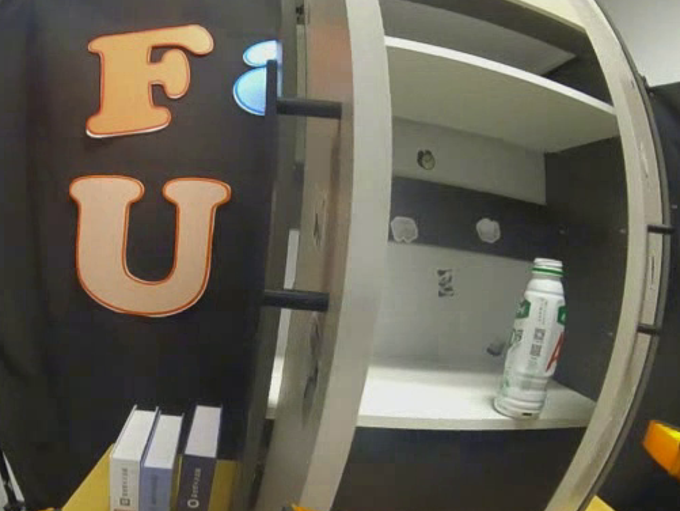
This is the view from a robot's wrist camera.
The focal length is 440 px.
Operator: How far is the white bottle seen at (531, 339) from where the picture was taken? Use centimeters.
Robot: 45.6 centimetres
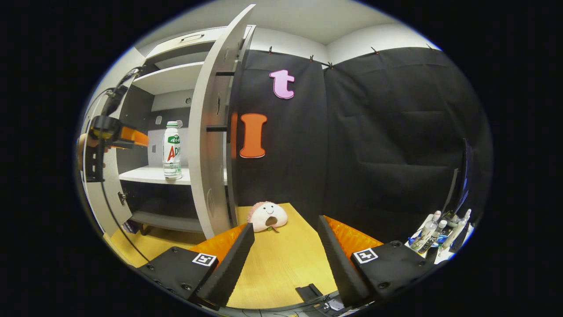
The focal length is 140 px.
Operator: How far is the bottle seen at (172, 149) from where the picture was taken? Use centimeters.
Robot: 29.5 centimetres
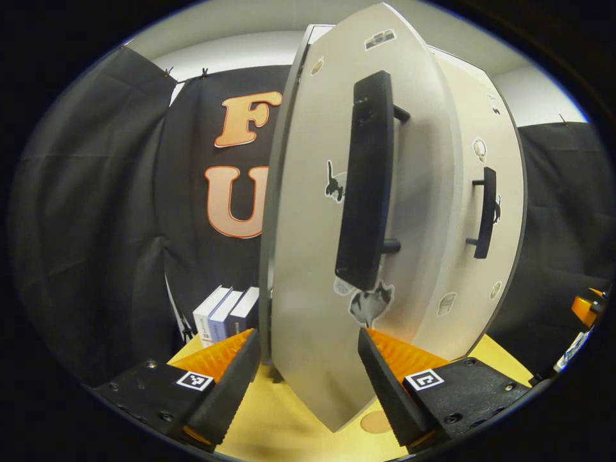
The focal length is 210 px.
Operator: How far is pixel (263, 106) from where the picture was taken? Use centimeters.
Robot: 69.5 centimetres
